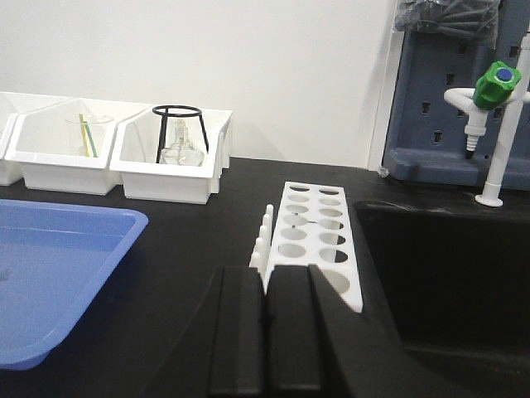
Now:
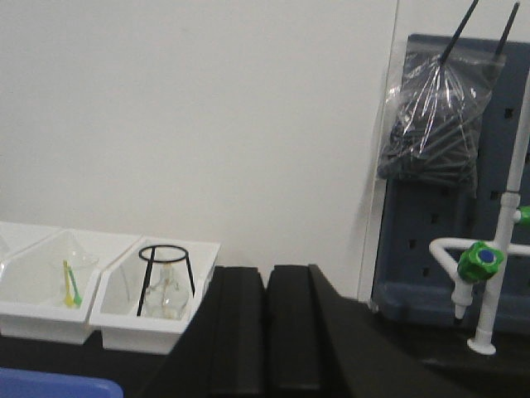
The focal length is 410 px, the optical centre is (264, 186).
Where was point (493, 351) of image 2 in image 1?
[500, 203]
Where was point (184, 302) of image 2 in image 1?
[200, 160]
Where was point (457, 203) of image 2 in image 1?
[475, 61]
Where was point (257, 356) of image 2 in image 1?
on the gripper
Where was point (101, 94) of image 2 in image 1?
out of view
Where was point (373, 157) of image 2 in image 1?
[388, 16]
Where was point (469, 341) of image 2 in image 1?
[477, 196]
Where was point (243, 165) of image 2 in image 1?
[252, 29]
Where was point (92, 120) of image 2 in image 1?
out of view
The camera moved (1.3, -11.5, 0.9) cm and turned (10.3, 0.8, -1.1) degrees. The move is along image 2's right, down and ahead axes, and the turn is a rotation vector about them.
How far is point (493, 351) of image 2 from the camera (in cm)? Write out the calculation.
Match in image 1: (500, 203)
Lens distortion: small
Corrected for the turn = (500, 203) rotated by (-10.3, -0.8, 1.1) degrees = (497, 282)
Parallax in y = 282 - 351 = -69 px
Pixels from centre = 282 - 186 = 96 px
Depth = (focal length * move down - pixels from centre * move ahead) / parallax = (410 * (-11.5) - 96 * 0.9) / (-69) = (-4715 - 86.4) / (-69) = -4801.4 / (-69) = 69.6 cm
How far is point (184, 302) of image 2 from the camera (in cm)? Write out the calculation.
Match in image 1: (200, 160)
Lens distortion: small
Corrected for the turn = (200, 160) rotated by (-10.3, -0.8, 1.1) degrees = (194, 233)
Parallax in y = 233 - 302 = -69 px
Pixels from centre = 233 - 186 = 47 px
Depth = (focal length * move down - pixels from centre * move ahead) / parallax = (410 * (-11.5) - 47 * 0.9) / (-69) = (-4715 - 42.3) / (-69) = -4757.3 / (-69) = 68.9 cm
